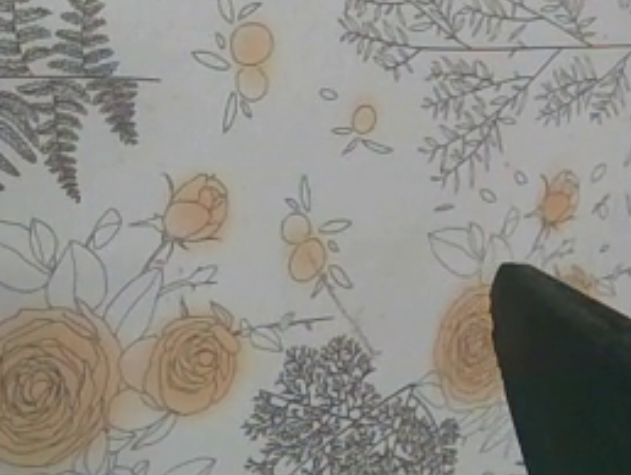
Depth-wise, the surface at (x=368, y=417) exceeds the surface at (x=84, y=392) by 6.0 cm.
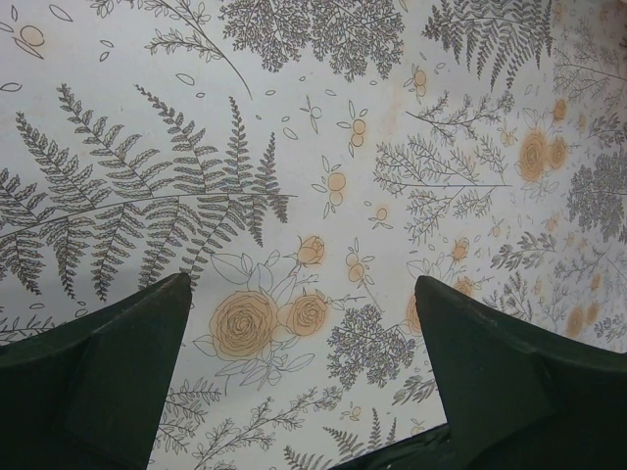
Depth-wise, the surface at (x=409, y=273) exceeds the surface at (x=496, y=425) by 18.8 cm.
